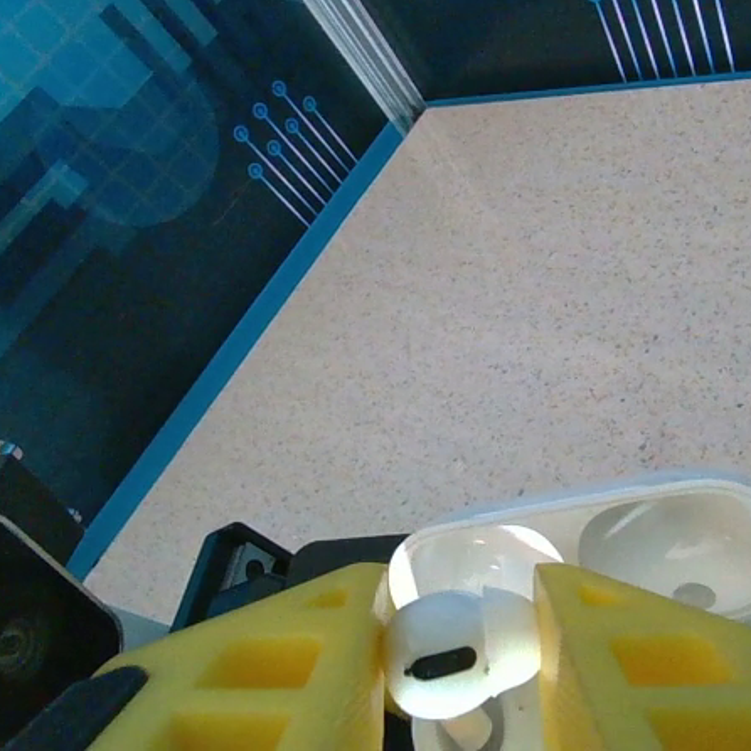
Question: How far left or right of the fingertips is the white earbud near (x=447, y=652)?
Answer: Left by 0.2 cm

